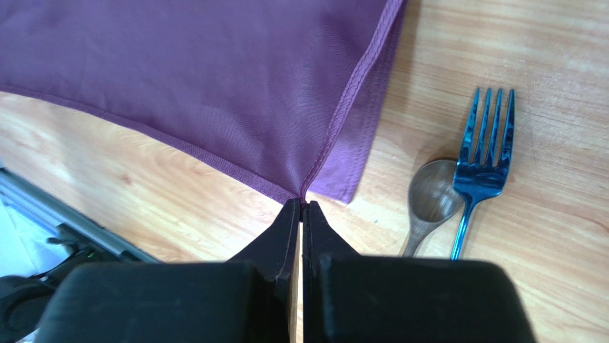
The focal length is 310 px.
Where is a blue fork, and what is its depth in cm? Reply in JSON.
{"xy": [481, 175], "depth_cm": 16.0}
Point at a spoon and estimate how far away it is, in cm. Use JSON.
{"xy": [434, 200], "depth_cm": 18.1}
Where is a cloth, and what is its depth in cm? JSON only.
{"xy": [246, 79], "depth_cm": 21.6}
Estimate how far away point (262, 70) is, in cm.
20.8
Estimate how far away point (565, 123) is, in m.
0.147
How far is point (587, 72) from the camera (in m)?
0.136
